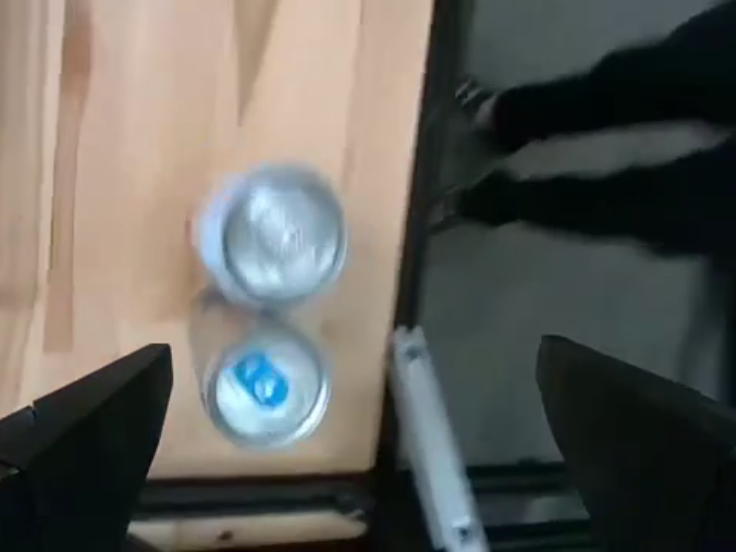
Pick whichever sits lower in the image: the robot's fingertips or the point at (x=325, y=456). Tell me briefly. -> The point at (x=325, y=456) is lower in the image.
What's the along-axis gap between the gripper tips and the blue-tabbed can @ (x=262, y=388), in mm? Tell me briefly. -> About 75 mm.
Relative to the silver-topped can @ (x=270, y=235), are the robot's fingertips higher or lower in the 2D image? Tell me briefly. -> The robot's fingertips are lower in the 2D image.
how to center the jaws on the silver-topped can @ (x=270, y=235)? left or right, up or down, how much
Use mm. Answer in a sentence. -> I'd say 22 mm to the left and 3 mm up.
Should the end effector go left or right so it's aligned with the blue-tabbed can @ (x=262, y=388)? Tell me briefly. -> Easy: left.
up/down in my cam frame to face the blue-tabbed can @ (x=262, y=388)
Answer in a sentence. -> It has to go down to point at the blue-tabbed can @ (x=262, y=388).
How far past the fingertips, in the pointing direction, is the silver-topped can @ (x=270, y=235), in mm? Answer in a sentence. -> That'd be 100 mm.
